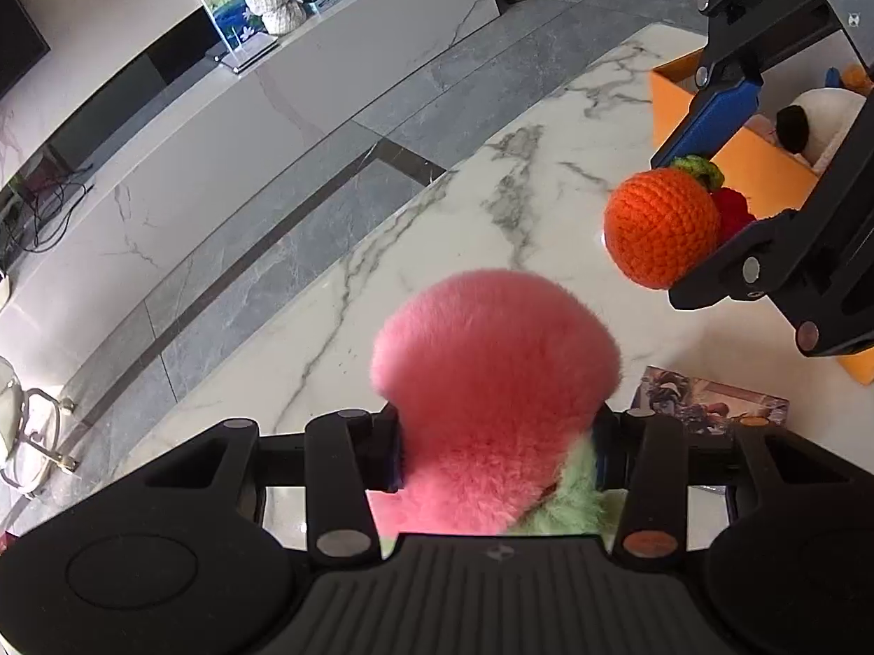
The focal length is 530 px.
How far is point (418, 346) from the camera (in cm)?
11.3
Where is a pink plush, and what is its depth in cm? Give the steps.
Position in the image: (496, 381)
Endpoints: (390, 404), (604, 404)
Size in the image = 604 - 390 = 214 px
True size ≈ 4.6 cm
Depth = focal length · true size / size in the image = 530 · 4.6 / 214 = 11.4 cm
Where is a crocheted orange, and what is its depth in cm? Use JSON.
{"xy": [660, 227], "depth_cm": 15.6}
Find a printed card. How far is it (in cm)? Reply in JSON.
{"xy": [714, 409], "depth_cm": 25.3}
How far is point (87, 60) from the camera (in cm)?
101.2
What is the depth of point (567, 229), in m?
0.394
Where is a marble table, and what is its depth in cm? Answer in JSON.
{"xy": [511, 234], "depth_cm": 40.5}
